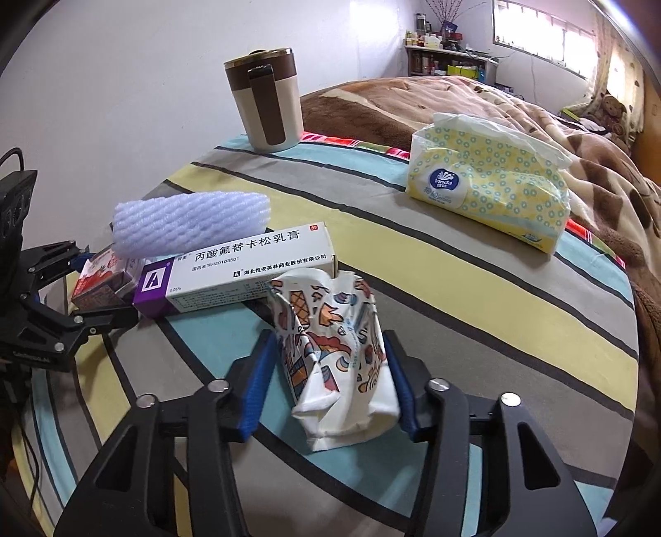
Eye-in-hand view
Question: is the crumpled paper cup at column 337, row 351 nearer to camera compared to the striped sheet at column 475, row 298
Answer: Yes.

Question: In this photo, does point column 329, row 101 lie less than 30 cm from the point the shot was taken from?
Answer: No.

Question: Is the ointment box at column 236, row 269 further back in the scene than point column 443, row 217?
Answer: No.

